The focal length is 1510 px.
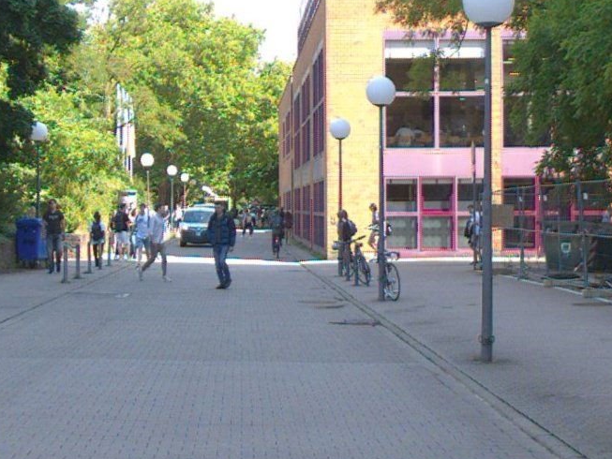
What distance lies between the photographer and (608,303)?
2409cm

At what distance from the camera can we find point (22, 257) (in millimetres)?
42127

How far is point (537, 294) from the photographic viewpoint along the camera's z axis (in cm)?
2724

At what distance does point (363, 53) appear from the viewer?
53.0 m

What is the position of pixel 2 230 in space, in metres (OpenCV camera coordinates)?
(-8.44, 0.04, 41.83)

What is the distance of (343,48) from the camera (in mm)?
52958

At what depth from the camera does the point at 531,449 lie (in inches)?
396

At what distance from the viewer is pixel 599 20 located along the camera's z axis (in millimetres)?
25959

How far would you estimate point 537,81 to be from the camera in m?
30.8

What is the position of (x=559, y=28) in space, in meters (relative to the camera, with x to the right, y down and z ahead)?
(4.86, -3.68, 29.16)

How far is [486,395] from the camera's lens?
13.3m

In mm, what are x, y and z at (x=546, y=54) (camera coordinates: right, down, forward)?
(4768, -3299, 30051)

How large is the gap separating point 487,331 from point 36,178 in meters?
34.5
